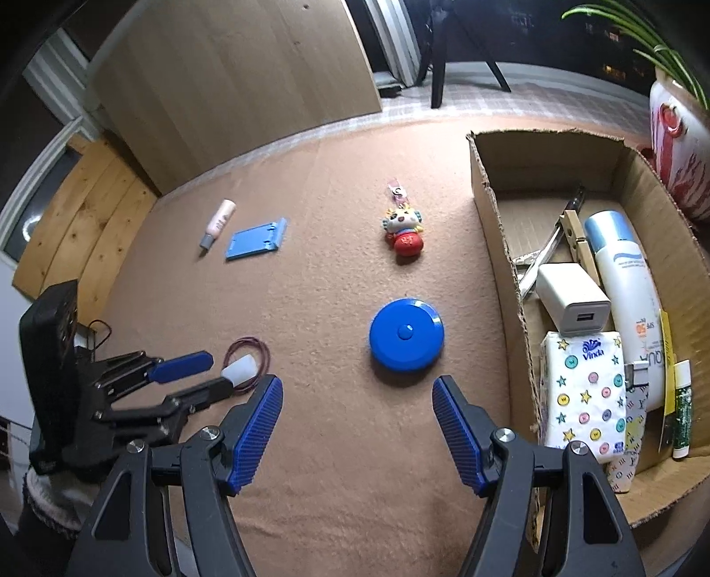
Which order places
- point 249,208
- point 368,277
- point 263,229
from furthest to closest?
point 249,208, point 263,229, point 368,277

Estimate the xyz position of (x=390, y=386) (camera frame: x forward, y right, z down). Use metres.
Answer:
(0.176, 0.023, 0.053)

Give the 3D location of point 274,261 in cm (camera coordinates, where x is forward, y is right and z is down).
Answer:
(26.1, -8.1, -4.5)

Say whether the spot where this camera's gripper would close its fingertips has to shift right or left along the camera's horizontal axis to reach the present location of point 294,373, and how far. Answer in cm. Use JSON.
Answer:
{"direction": "left", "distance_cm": 4.9}

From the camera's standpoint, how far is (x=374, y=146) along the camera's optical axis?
0.953ft

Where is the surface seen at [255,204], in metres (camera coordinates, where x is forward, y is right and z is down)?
(0.319, -0.129, -0.133)

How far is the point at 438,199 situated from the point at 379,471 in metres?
0.223

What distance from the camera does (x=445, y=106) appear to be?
29.7cm

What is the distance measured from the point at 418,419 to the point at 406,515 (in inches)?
2.63

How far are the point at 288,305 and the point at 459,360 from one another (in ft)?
0.480

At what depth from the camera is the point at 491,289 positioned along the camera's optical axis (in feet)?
0.588

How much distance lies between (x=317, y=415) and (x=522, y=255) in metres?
0.189

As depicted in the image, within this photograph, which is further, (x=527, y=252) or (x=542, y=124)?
(x=542, y=124)

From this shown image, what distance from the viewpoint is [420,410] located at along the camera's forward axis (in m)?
0.163

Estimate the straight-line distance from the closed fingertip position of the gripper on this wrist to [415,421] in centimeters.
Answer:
6.0

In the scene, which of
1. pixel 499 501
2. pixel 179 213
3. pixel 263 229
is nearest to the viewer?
pixel 499 501

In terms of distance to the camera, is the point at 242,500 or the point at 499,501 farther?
the point at 242,500

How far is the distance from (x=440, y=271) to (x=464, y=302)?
3.0 cm

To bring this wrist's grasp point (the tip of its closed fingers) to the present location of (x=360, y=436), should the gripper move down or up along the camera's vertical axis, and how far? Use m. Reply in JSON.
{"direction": "down", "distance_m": 0.049}

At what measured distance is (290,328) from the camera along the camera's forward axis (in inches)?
8.72

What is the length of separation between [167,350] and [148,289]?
6.07 inches

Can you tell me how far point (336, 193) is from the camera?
0.894 feet

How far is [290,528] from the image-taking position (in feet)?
0.496

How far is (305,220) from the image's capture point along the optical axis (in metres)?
0.270

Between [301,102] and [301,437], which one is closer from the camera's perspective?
[301,437]

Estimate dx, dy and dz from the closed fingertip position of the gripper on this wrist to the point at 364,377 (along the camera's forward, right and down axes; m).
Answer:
(0.056, 0.005, 0.012)

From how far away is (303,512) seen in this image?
0.508 feet
